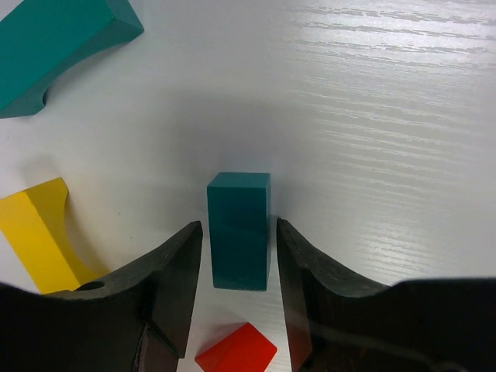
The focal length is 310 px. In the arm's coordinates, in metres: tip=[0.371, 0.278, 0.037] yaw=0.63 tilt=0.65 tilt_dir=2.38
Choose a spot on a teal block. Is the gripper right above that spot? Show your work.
Teal block: at (238, 197)
Where the gripper would land: (238, 227)
Gap right in the image ≈ 0.003 m
Gap up in the image ≈ 0.020 m
Image right, in the arm's axes = (cos(yaw), sin(yaw)) = (cos(0.63), sin(0.63)) = (0.808, 0.589)
Image up, in the arm's axes = (-sin(yaw), cos(yaw)) = (-0.589, 0.808)
Move = gap right × image right + gap up × image up = 0.003 × (0.808, 0.589) + 0.020 × (-0.589, 0.808) = (-0.009, 0.018) m
Goal = tip + move = (0.371, 0.278) + (-0.009, 0.018) = (0.362, 0.296) m
Length of the move = √((-0.009)² + 0.018²) = 0.02012 m
Lined up (within 0.02 m)? 0.02012 ≥ 0.02, so no
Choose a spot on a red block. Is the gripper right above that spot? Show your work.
Red block: at (245, 352)
Where the gripper would land: (238, 227)
Gap right in the image ≈ 0.001 m
Gap up in the image ≈ -0.075 m
Image right, in the arm's axes = (cos(yaw), sin(yaw)) = (cos(0.63), sin(0.63)) = (0.808, 0.589)
Image up, in the arm's axes = (-sin(yaw), cos(yaw)) = (-0.589, 0.808)
Move = gap right × image right + gap up × image up = 0.001 × (0.808, 0.589) + (-0.075) × (-0.589, 0.808) = (0.045, -0.060) m
Goal = tip + move = (0.371, 0.278) + (0.045, -0.060) = (0.416, 0.218) m
Length of the move = √(0.045² + (-0.060)²) = 0.075 m
Lined up (within 0.02 m)? 0.075 ≥ 0.02, so no
